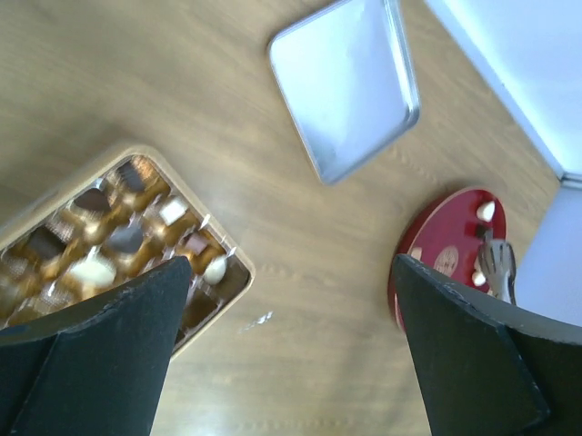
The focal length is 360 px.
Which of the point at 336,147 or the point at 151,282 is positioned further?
the point at 336,147

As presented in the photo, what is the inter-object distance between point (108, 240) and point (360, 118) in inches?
12.79

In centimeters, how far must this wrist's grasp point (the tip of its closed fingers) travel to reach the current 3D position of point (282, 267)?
31.8

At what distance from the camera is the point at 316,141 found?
1.419 feet

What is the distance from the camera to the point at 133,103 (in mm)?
321

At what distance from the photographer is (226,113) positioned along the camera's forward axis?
0.367 meters

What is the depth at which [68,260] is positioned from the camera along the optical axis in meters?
0.311

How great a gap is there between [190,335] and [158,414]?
0.150 m

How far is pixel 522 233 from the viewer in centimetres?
78.8

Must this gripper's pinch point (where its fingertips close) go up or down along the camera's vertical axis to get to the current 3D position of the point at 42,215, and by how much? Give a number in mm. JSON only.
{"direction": "up", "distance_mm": 21}

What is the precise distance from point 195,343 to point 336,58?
1.247 ft

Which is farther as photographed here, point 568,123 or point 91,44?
point 568,123

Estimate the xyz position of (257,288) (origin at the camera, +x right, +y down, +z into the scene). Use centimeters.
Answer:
(-4.6, 8.6, 45.3)

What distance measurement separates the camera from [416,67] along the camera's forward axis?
1.580ft

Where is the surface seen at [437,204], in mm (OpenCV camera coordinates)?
(228, -25, 563)

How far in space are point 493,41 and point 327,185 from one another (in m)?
0.341

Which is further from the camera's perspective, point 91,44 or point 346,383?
point 346,383

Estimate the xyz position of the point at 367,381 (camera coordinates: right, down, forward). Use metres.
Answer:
(0.134, 0.293, 0.641)

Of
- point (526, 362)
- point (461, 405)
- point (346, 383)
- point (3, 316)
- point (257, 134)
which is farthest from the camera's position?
point (346, 383)

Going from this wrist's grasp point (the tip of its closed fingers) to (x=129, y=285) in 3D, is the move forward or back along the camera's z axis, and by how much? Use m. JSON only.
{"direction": "back", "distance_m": 0.043}

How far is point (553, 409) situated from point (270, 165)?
37.0 cm

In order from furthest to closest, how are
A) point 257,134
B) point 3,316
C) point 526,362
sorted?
point 257,134 > point 3,316 > point 526,362

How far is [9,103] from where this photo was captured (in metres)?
0.276

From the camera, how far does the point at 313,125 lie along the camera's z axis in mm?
425

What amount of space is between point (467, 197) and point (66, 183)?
0.594 meters

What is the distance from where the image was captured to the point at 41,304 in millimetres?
310

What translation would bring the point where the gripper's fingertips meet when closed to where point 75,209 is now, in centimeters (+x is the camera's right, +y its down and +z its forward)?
(-18.2, -2.7, 14.7)
